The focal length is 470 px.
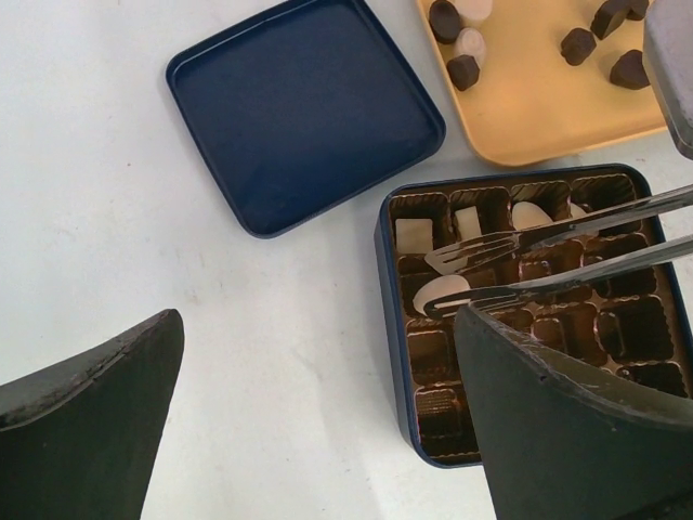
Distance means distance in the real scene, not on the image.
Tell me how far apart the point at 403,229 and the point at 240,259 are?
0.129 m

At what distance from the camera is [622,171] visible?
32.9cm

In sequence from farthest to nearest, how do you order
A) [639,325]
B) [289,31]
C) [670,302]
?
[289,31]
[639,325]
[670,302]

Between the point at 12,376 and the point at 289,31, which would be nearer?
the point at 12,376

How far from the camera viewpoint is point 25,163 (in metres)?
0.380

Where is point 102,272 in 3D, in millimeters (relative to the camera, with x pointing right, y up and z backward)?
(-195, -10, -360)

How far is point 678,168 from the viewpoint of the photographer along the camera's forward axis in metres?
0.390

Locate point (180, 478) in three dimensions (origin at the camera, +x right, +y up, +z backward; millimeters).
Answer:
(-120, -158, -329)

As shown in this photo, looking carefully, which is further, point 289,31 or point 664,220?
point 289,31

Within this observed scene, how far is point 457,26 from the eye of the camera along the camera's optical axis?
15.76 inches

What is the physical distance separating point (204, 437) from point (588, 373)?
305 millimetres

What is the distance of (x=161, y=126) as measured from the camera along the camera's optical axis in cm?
38.9

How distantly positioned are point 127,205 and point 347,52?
0.751ft

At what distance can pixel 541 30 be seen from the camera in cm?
41.4

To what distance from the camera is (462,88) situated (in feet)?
1.292

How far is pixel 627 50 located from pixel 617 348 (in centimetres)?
25.7

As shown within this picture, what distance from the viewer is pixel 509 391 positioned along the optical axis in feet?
0.350

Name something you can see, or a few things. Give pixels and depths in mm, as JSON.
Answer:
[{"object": "tray", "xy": [523, 103], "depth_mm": 397}]
